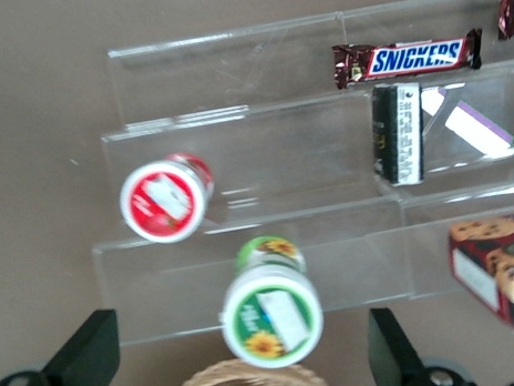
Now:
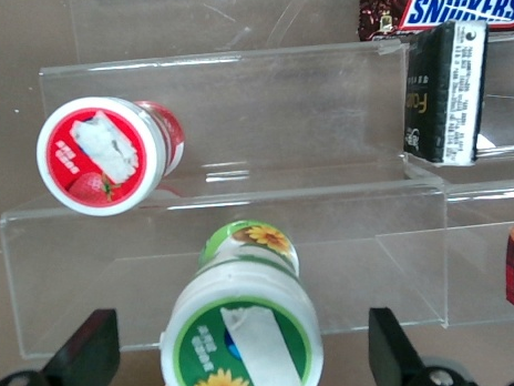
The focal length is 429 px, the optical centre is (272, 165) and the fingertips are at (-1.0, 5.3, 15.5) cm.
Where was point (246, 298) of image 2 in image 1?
[271, 286]
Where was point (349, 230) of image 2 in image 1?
[337, 235]
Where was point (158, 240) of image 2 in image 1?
[204, 254]
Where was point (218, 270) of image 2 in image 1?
[252, 271]
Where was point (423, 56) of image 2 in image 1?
[379, 108]
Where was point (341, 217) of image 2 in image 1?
[331, 227]
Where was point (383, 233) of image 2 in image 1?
[361, 236]
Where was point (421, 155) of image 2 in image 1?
[385, 177]
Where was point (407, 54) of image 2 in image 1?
[370, 102]
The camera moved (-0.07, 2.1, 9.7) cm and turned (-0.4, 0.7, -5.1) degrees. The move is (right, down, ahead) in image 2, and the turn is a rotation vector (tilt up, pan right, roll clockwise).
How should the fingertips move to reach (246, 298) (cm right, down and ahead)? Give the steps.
Same point in image 1: (271, 286)
Lens distortion: small
Corrected for the turn = (271, 286) rotated by (0.4, -0.7, 5.1) degrees = (255, 282)
Disparity in y = 282 - 298 = -16 px
Pixels from centre = 282 - 165 = 117 px
Depth = (focal length * move down - pixels from centre * move ahead) / disparity = (429 * 2.1 - 117 * 9.7) / (-16) = (900.9 - 1134.9) / (-16) = -234 / (-16) = 14.6 cm
Right of the camera = (x - centre x) * depth / focal length = (246 - 272) * 14.6 / 429 = -0.9 cm
Down from the camera = (y - centre y) * depth / focal length = (298 - 165) * 14.6 / 429 = 4.5 cm
From the fingertips = (right, down, depth) - fingertips = (-0.9, 4.5, 14.6) - (-1.0, 5.3, 15.5) = (0.1, -0.8, -0.9) cm
Between the fingers? maybe
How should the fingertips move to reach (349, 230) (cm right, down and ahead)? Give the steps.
Same point in image 1: (337, 235)
Lens distortion: small
Corrected for the turn = (337, 235) rotated by (0.4, -0.7, 5.1) degrees = (325, 237)
Disparity in x = 325 - 349 = -24 px
Pixels from centre = 325 - 272 = 53 px
Depth = (focal length * move right - pixels from centre * move ahead) / disparity = (429 * (-0.07) - 53 * 9.7) / (-24) = (-30.03 - 514.1) / (-24) = -544.13 / (-24) = 22.7 cm
Right of the camera = (x - centre x) * depth / focal length = (349 - 272) * 22.7 / 429 = 4.1 cm
Down from the camera = (y - centre y) * depth / focal length = (230 - 165) * 22.7 / 429 = 3.4 cm
From the fingertips = (right, down, depth) - fingertips = (4.1, 3.4, 22.7) - (-1.0, 5.3, 15.5) = (5.1, -1.9, 7.2) cm
Between the fingers? no
